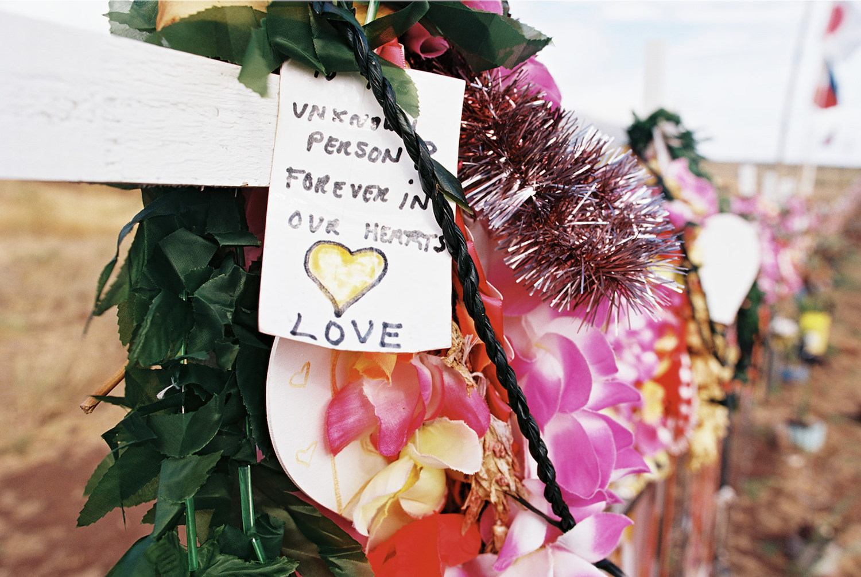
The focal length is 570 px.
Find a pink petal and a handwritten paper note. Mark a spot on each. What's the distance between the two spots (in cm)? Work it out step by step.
Pink petal: pixel (554, 378), depth ≈ 30.6 cm
Handwritten paper note: pixel (355, 219), depth ≈ 24.0 cm
Offset across the image ≈ 12.4 cm
Depth offset = 30.6 − 24.0 = 6.6 cm
Total distance = √(offset across the image² + depth offset²) = √(12.4² + 6.6²) = 14.0 cm
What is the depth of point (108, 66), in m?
0.192
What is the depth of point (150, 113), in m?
0.203
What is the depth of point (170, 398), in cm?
24.3
